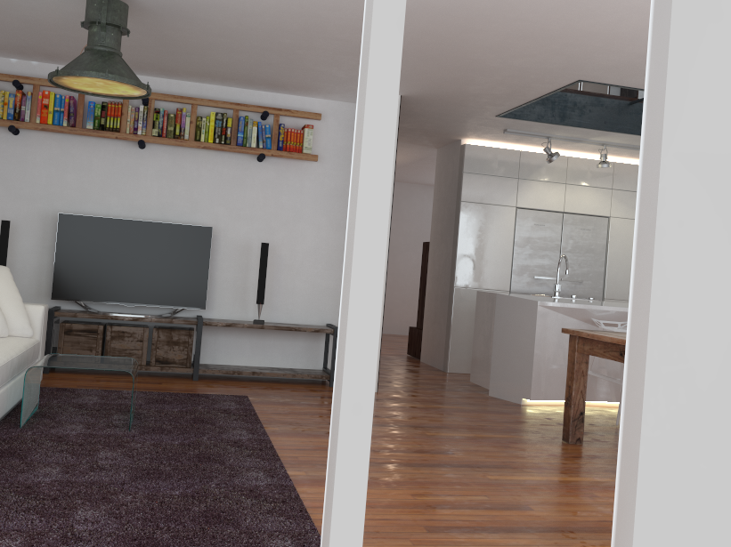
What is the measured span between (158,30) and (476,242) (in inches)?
169

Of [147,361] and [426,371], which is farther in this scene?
[426,371]

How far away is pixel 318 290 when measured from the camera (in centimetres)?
705

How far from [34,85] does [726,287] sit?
5703 mm

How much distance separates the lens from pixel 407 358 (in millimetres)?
9432

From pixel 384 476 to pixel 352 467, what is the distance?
1976 mm

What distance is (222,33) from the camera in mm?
5208

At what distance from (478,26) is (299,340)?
338 centimetres

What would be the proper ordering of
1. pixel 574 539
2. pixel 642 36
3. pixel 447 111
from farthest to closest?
pixel 447 111, pixel 642 36, pixel 574 539

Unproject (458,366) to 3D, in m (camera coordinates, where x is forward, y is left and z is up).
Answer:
(8.41, -0.99, -0.98)

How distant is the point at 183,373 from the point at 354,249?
5099mm

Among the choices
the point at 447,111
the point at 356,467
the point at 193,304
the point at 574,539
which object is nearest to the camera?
the point at 356,467

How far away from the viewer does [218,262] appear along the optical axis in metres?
6.83

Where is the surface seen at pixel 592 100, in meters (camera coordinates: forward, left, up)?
(7.37, -2.12, 1.62)

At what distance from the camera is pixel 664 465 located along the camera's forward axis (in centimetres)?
223

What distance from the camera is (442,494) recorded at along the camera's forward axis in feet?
12.1

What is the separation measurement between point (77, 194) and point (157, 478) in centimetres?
375

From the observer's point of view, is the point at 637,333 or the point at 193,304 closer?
the point at 637,333

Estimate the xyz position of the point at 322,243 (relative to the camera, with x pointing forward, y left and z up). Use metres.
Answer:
(7.05, 0.38, 0.27)

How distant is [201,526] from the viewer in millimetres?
2916

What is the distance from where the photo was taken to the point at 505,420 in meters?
5.80

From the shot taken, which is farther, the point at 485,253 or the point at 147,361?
the point at 485,253

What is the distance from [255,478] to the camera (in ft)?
11.8
